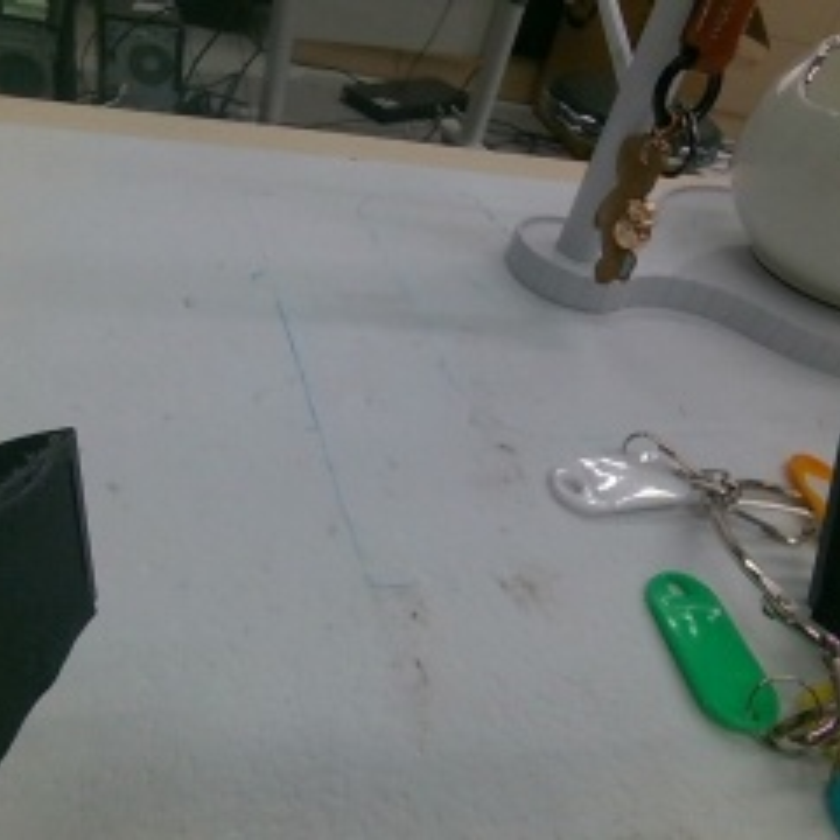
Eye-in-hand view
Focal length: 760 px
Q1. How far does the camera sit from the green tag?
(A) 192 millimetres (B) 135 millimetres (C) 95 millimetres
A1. A

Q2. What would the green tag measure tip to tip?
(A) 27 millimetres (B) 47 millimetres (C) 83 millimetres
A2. B

